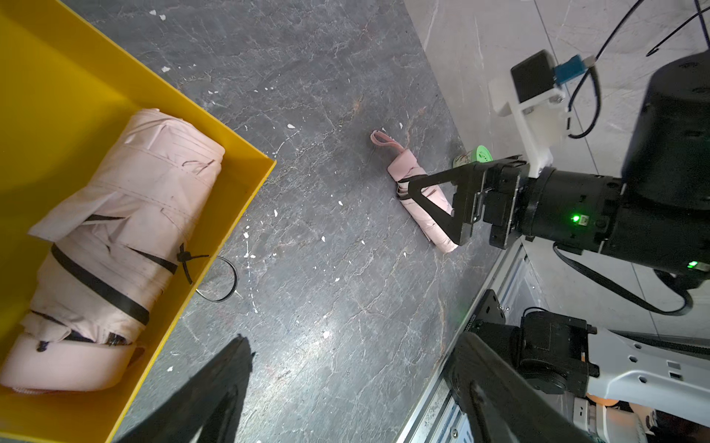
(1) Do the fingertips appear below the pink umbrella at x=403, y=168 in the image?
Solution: Yes.
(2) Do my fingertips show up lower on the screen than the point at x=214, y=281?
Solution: Yes.
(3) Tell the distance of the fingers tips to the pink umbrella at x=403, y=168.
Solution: 30.1 centimeters.
